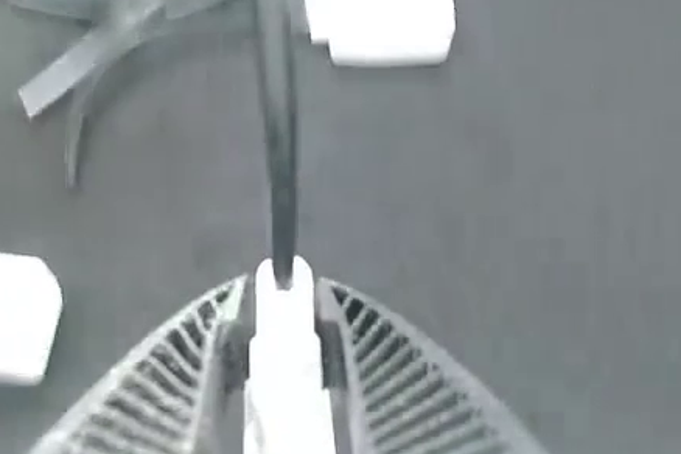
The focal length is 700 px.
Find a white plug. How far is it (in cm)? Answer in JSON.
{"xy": [289, 453], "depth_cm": 12.0}
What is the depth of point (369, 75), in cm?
27.3
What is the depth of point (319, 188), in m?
0.250
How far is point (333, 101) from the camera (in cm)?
26.6
